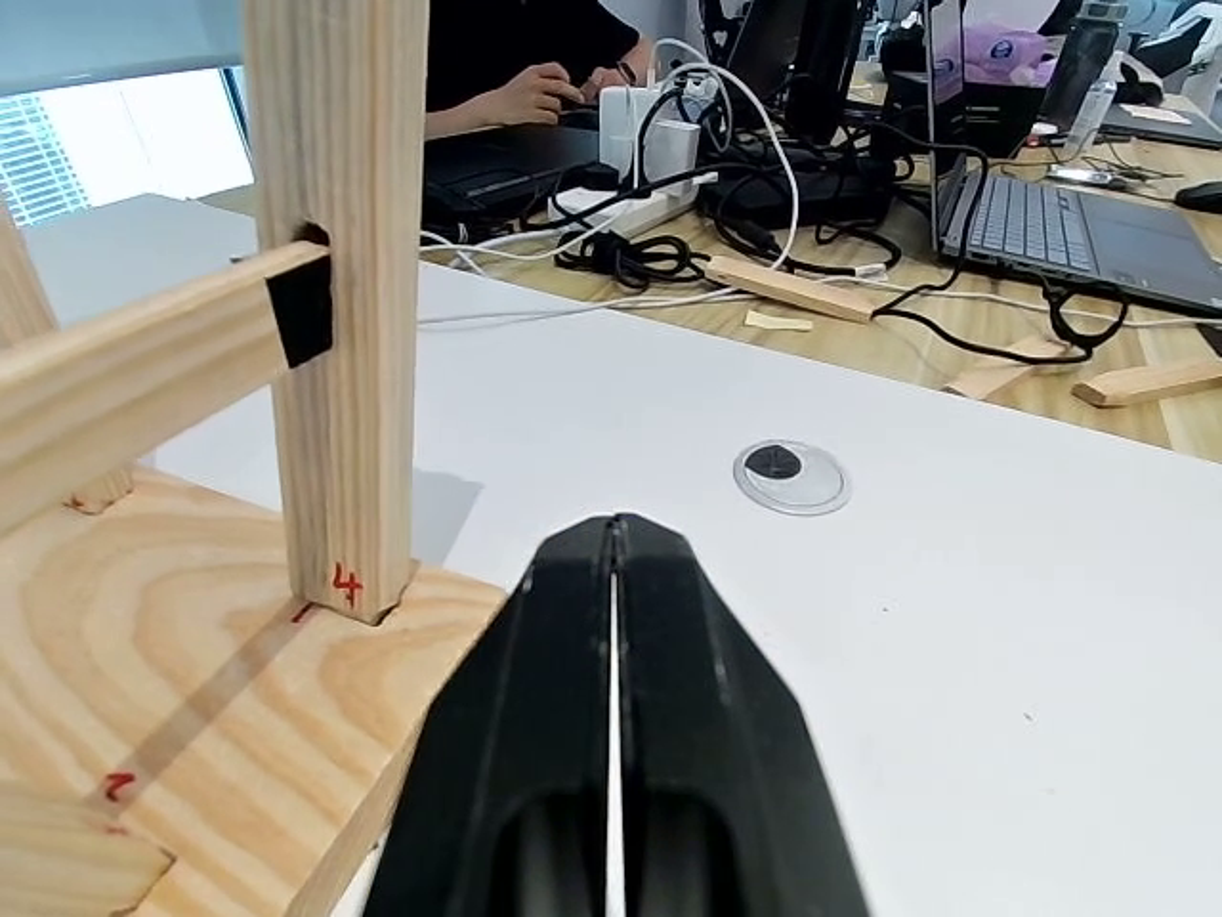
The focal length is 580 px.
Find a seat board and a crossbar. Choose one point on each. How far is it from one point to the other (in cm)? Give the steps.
Seat board: at (191, 709), depth ≈ 17.9 cm
Crossbar: at (134, 383), depth ≈ 11.1 cm
Difference in the image plane ≈ 9.6 cm
Depth difference = 17.9 − 11.1 = 6.8 cm
Straight-line distance = √(difference in the image plane² + depth difference²) = √(9.6² + 6.8²) = 11.8 cm
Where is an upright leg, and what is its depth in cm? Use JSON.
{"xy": [340, 287], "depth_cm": 14.8}
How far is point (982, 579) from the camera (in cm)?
24.5
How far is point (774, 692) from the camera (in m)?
0.064
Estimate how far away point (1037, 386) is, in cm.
37.8
